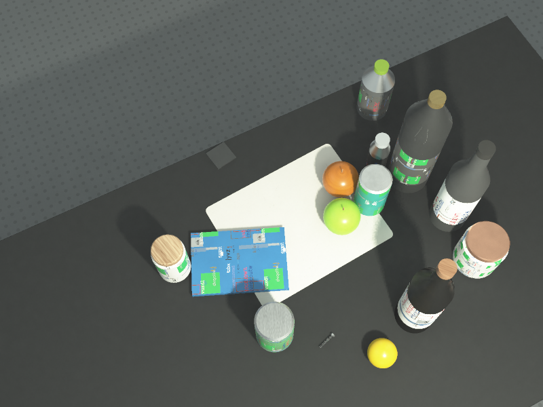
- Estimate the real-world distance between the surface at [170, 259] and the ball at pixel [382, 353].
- 0.43 m
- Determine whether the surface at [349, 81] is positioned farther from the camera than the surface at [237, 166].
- yes
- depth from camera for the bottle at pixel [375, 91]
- 1.42 m
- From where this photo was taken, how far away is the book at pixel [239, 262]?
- 1.38 m
